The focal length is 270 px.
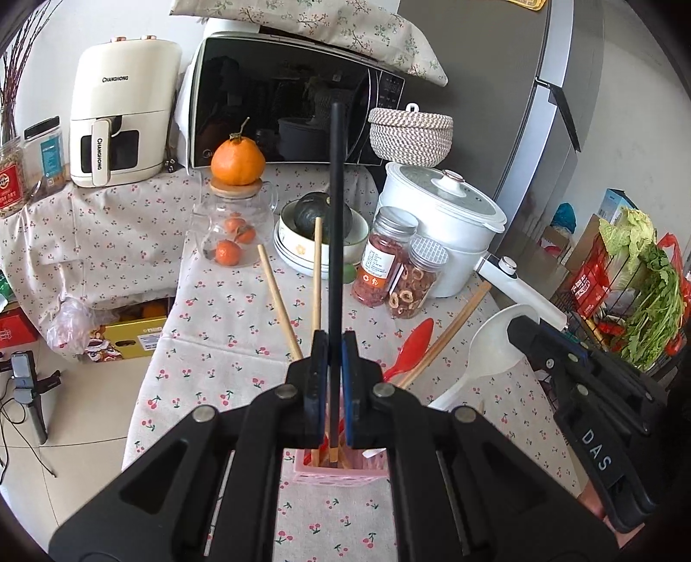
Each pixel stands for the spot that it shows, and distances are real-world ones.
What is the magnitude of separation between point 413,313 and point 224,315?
0.924 feet

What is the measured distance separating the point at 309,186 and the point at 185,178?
29.0 cm

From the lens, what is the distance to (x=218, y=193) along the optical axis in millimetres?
349

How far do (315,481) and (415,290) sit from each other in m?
0.28

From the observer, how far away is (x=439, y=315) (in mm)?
430

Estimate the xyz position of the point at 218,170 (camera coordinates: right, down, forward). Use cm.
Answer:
(-16.2, -14.3, 32.9)

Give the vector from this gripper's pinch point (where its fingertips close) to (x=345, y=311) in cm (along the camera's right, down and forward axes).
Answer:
(1.8, 2.3, 26.2)

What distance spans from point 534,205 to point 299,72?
0.73m

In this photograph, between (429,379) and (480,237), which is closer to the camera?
(429,379)

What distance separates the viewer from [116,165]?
0.34m

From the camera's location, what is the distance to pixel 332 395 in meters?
0.11

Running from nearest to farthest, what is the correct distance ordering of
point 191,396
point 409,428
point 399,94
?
point 409,428, point 191,396, point 399,94

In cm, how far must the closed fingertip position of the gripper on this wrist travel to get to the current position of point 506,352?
11.1

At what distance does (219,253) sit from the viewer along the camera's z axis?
39.0cm

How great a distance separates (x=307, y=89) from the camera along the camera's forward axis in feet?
1.37

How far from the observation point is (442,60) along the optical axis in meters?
0.54

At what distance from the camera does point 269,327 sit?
0.34m

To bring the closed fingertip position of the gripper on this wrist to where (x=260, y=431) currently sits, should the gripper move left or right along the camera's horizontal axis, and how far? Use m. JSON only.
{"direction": "left", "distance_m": 0.019}

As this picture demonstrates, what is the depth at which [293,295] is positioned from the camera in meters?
0.39

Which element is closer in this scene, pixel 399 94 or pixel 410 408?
pixel 410 408

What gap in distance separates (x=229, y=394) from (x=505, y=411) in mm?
376

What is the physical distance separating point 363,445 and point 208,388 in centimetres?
24.6

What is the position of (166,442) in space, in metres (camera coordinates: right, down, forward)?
(-0.045, 0.046, 0.050)

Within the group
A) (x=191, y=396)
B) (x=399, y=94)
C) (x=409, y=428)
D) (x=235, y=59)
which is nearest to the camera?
(x=409, y=428)

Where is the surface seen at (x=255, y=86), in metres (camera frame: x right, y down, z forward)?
(-0.135, -0.320, 0.364)

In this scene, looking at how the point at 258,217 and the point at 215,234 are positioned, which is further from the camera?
the point at 258,217

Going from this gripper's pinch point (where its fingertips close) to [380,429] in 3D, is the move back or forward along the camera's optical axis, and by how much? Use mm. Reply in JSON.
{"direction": "back", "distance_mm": 64}
